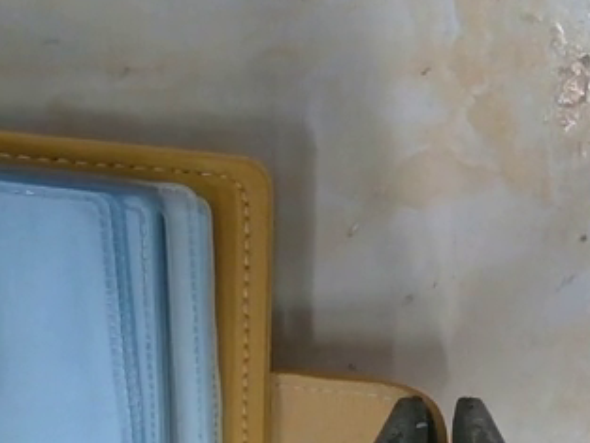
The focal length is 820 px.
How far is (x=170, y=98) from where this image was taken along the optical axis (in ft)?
0.477

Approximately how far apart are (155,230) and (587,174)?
75 mm

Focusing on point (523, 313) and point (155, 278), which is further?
point (523, 313)

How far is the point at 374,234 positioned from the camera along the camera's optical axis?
150 mm

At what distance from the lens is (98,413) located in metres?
0.143

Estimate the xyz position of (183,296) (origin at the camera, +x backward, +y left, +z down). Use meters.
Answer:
(-0.137, 0.017, 0.012)

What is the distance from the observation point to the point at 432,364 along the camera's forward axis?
159mm

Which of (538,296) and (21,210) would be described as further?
(538,296)

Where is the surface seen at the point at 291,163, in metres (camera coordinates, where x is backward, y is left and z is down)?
(-0.147, 0.000, -0.010)

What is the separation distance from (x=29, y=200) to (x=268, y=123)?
39mm

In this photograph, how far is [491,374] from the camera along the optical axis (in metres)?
0.159

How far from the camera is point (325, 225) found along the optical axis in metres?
0.151

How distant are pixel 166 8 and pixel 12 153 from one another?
3.3 cm

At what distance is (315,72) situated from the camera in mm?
141

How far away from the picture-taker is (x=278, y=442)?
158mm

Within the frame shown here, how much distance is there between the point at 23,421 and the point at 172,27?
0.070 meters

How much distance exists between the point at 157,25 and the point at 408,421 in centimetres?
7.5

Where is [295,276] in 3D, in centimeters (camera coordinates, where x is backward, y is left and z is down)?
(-15.5, -0.1, 1.0)

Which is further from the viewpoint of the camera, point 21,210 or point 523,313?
point 523,313

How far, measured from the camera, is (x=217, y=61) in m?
0.142
